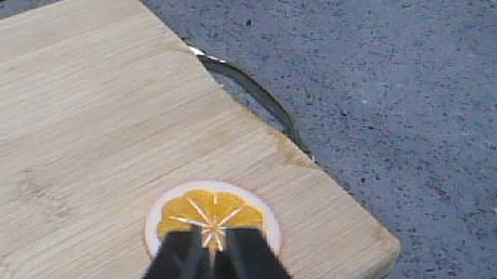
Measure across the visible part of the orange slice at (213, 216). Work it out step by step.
Actual span ≈ 5.5 cm
Edge pixels: (147, 218), (273, 215)
Span in pixels = √((273 − 147)² + (218 − 215)²) = 126 px
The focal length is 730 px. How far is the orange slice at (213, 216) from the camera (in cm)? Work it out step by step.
Distance = focal length × actual span / span in pixels = 730 × 5.5 / 126 = 31.9 cm
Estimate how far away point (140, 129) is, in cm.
35.6
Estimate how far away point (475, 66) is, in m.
0.429
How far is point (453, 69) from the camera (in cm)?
42.7
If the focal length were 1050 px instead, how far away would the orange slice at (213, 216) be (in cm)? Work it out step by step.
Distance = focal length × actual span / span in pixels = 1050 × 5.5 / 126 = 45.8 cm
